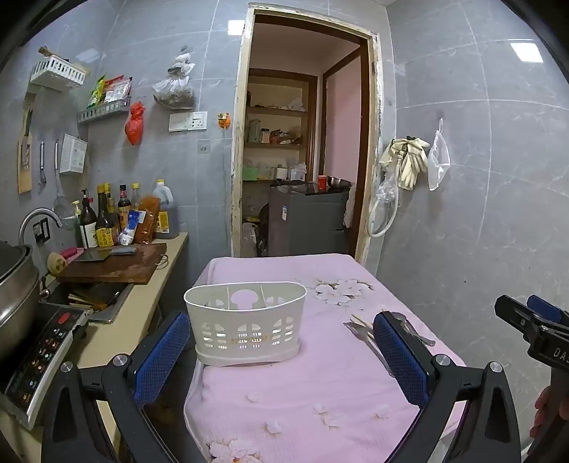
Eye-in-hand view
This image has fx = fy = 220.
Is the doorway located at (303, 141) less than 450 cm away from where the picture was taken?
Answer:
Yep
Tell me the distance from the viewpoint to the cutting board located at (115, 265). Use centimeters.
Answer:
Around 53.2 cm
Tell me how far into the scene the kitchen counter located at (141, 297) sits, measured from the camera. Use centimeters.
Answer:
Around 44.9 cm
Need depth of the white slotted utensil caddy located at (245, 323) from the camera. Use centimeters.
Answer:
Around 29.2 cm
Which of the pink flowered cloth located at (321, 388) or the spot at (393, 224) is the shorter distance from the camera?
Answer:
The pink flowered cloth located at (321, 388)
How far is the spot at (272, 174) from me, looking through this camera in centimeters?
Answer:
Around 224.4 cm
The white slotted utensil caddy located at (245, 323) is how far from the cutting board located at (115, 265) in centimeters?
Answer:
Around 52.3 cm
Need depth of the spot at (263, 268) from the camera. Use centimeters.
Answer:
Around 66.4 cm
